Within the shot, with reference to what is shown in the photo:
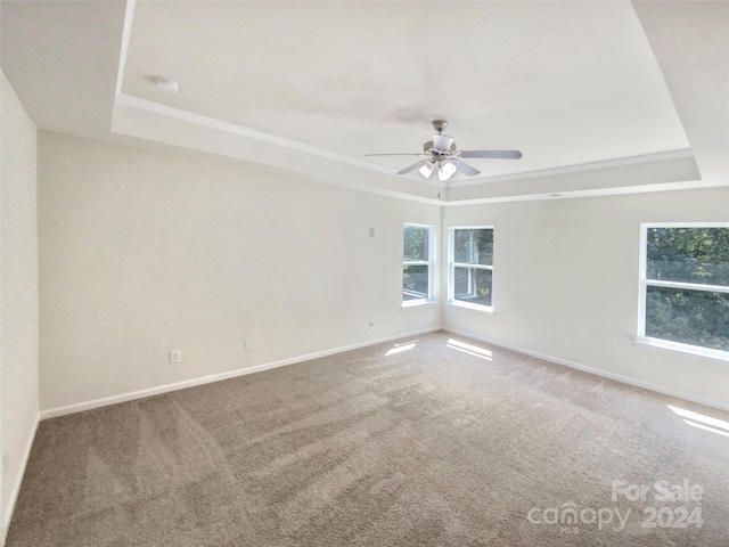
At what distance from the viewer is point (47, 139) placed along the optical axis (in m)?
2.77

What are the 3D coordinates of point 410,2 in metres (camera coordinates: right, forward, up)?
(0.21, 1.53, 1.20)

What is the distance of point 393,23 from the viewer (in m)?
1.66

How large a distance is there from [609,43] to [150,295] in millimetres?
3916

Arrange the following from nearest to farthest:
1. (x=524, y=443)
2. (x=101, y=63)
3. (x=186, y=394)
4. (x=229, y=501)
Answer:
(x=101, y=63) < (x=229, y=501) < (x=524, y=443) < (x=186, y=394)

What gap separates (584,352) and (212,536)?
4530mm

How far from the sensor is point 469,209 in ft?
18.8

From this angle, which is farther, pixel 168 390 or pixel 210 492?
pixel 168 390

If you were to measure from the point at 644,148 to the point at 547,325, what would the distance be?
244cm

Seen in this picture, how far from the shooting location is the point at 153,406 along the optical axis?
3150mm

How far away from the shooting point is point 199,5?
1598mm

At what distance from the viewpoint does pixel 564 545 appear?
179 cm

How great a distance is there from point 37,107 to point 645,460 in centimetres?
492

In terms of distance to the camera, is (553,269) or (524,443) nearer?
(524,443)

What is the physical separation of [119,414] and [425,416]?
2.69 m

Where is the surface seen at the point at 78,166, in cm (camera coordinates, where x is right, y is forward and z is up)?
(-242, 290, 90)

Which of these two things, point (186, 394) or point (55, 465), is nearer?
point (55, 465)

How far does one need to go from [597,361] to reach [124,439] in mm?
5073

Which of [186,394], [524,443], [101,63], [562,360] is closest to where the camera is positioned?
[101,63]

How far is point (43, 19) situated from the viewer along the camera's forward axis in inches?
53.5

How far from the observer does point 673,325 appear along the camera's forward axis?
3842 mm

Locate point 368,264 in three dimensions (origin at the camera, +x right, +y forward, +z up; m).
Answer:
(0.06, 5.11, 0.13)

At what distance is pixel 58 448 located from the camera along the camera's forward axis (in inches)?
97.3
